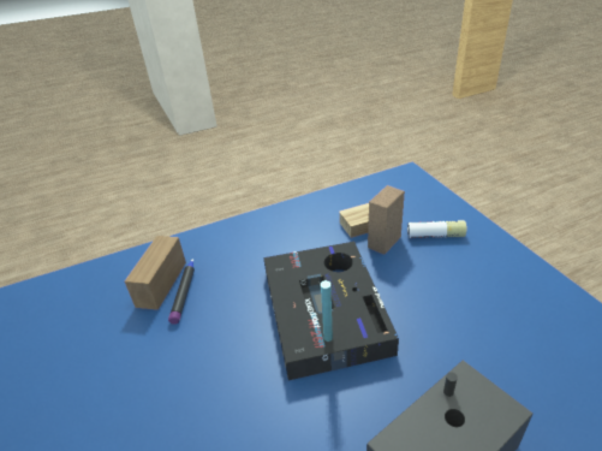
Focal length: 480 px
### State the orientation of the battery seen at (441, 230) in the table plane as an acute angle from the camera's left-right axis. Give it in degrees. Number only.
2

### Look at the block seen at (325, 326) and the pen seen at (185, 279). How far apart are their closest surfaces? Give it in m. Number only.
0.077

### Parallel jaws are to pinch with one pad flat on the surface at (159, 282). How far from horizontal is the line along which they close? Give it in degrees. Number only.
1

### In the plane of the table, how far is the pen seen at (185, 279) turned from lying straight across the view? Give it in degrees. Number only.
88

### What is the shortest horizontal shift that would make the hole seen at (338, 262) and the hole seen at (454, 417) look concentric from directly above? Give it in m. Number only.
0.203

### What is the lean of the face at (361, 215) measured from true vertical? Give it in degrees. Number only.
89

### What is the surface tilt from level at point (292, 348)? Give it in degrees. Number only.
0

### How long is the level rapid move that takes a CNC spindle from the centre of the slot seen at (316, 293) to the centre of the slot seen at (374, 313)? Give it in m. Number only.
0.059

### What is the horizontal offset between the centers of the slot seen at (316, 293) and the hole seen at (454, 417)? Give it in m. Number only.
0.174

